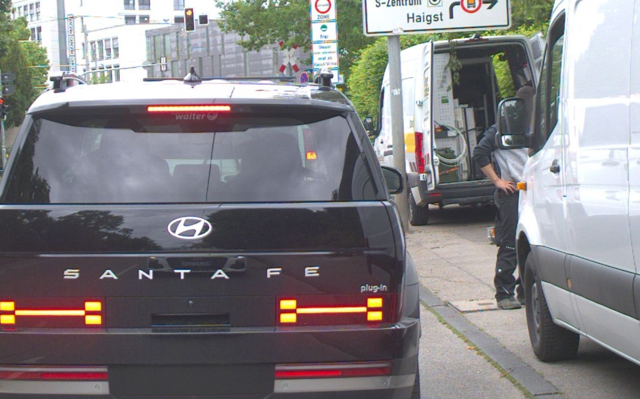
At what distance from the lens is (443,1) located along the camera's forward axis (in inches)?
945

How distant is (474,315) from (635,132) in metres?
6.08

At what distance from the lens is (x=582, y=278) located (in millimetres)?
9530

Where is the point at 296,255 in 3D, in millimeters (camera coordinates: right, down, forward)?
(-90, 212, 6705)

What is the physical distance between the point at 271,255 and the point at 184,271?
13.2 inches

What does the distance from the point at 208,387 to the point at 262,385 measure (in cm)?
21

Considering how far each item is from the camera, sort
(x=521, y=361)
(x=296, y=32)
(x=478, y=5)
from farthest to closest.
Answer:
(x=296, y=32)
(x=478, y=5)
(x=521, y=361)

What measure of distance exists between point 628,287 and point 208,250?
2482 millimetres

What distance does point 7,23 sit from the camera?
197 ft

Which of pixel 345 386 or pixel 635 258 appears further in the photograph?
pixel 635 258

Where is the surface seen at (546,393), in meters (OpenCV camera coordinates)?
(1.26, 1.08, 9.94)

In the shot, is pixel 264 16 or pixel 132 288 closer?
pixel 132 288

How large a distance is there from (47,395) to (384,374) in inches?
50.5

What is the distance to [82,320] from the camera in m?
6.74

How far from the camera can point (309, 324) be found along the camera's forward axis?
6.61 meters

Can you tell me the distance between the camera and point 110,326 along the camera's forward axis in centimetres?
666

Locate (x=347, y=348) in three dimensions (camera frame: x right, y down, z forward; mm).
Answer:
(102, 560, 6672)

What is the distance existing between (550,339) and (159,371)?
4.75m

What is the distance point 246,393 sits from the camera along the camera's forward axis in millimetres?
6701

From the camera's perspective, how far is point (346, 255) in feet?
21.9

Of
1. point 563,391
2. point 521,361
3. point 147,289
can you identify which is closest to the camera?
point 147,289

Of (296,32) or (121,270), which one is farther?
(296,32)

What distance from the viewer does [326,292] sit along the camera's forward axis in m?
6.69
